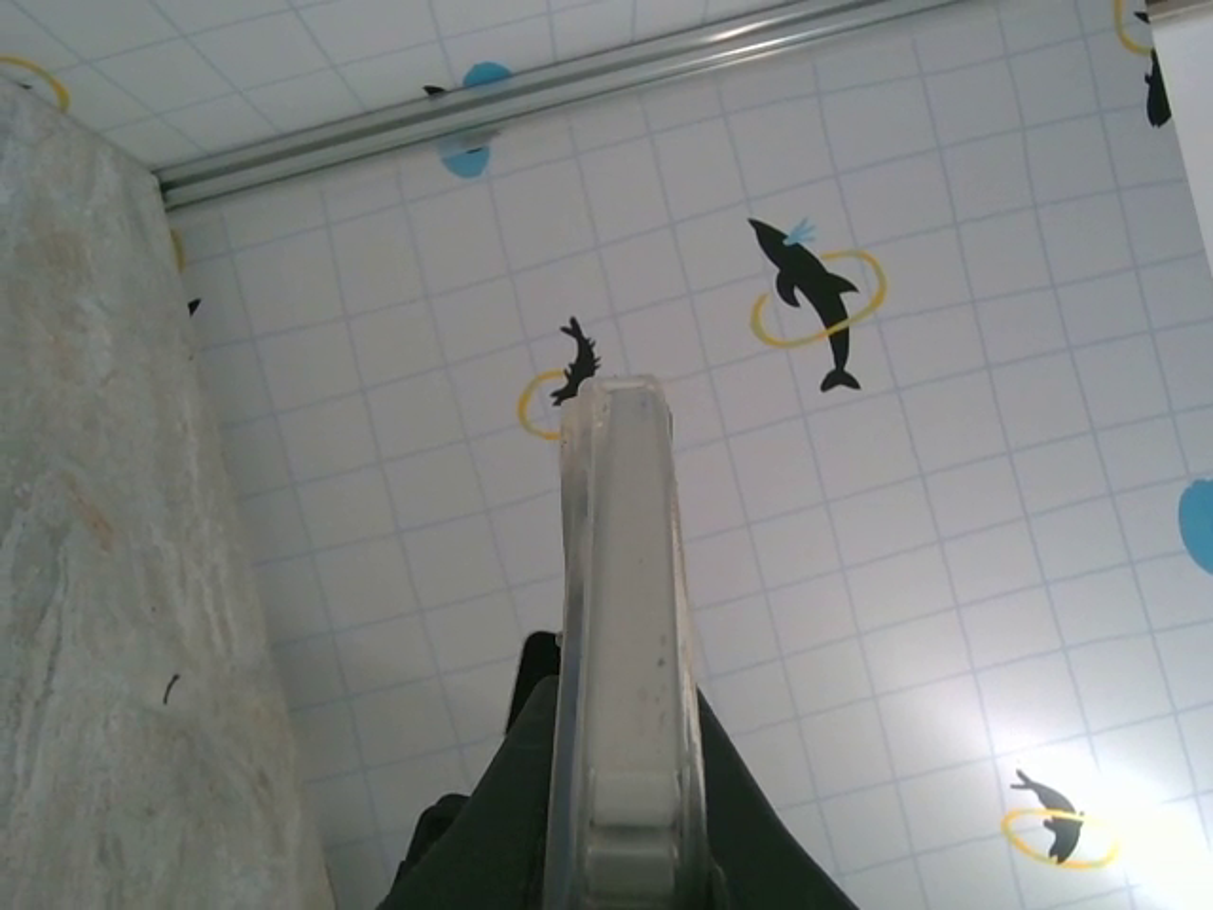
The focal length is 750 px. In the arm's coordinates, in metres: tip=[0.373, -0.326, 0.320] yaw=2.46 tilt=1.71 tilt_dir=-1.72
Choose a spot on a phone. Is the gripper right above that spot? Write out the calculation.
Phone: at (622, 609)
Going straight down, the gripper lands: left of the picture
Gap right in the picture ≈ -0.016 m, ignoring height (the point only appears right of the landing spot because of the viewpoint)
Gap up in the picture ≈ -0.023 m
Picture right, in the arm's axes = (cos(yaw), sin(yaw)) = (cos(2.46), sin(2.46)) = (-0.777, 0.630)
Picture up, in the arm's axes = (-sin(yaw), cos(yaw)) = (-0.630, -0.777)
Move = gap right · picture right + gap up · picture up = -0.016 · (-0.777, 0.630) + (-0.023) · (-0.630, -0.777) = (0.027, 0.008) m
New position = tip + move = (0.373, -0.326) + (0.027, 0.008) = (0.400, -0.318) m
Length of the move = √(0.027² + 0.008²) = 0.028 m
Lined up (within 0.02 m)? 0.028 ≥ 0.02, so no
